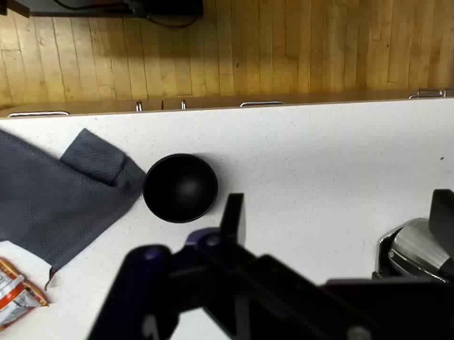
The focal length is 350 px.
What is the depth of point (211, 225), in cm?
67.1
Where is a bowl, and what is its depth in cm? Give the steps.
Pixel: (180, 188)
Edges: (143, 188), (218, 188)
Size in pixels = 218 - 143 = 75 px
True size ≈ 12.1 cm
Distance = focal length * true size / size in pixels = 350 * 12.1 / 75 = 56.5 cm
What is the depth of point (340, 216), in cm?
75.5
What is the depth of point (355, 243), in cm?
78.9
